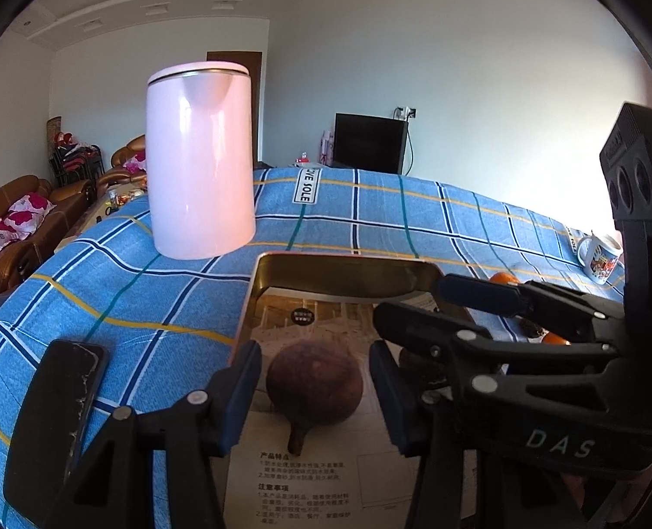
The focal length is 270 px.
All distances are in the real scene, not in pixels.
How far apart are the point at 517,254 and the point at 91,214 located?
2075mm

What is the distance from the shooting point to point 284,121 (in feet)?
10.563

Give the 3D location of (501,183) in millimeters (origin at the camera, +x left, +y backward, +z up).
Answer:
(-944, -1155, 448)

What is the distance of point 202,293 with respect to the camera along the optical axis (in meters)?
0.219

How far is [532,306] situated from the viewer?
11.3 cm

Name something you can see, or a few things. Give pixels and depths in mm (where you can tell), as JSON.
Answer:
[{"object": "gold metal tray", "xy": [344, 269], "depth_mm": 220}, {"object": "black phone", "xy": [54, 425]}, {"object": "printed mug", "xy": [602, 258]}, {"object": "pink kettle", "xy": [200, 161], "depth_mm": 232}, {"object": "stem", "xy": [296, 441], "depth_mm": 112}]

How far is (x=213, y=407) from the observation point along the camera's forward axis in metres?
0.068

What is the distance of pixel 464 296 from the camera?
145mm

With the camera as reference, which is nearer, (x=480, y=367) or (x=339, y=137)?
(x=480, y=367)

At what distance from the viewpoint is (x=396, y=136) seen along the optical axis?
1511mm

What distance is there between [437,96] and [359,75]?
0.851m

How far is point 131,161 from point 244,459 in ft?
11.663

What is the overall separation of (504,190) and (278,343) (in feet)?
4.788

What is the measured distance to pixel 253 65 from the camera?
3277mm

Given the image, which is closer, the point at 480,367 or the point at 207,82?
the point at 480,367

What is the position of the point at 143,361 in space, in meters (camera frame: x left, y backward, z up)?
(0.129, -0.146, -0.068)

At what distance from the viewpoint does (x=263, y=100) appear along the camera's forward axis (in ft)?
12.078

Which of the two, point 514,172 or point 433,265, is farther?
point 514,172
